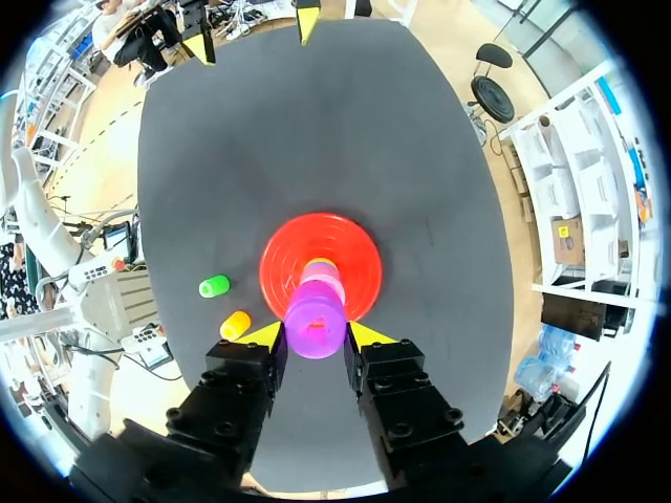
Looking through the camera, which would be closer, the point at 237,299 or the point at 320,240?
the point at 320,240

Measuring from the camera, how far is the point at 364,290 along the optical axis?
0.294m

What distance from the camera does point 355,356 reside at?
90 mm

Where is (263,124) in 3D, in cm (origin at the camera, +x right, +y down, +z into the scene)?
(-9.9, -20.2, 32.2)

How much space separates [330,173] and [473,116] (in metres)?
1.401

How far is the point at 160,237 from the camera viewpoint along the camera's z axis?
0.320m

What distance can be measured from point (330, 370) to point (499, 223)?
1.305ft

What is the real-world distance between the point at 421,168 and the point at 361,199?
4.70 inches

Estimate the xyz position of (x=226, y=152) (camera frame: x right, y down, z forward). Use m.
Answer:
(-0.159, -0.154, 0.322)

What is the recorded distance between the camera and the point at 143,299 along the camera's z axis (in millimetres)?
461

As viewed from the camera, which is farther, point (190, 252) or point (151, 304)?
point (151, 304)

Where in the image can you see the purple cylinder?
(316, 320)

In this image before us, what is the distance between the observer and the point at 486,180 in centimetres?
31.7

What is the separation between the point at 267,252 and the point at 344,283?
4.41 inches

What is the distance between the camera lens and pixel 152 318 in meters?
0.474

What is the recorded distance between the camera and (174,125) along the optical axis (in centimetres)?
32.3

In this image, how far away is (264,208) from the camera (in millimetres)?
320
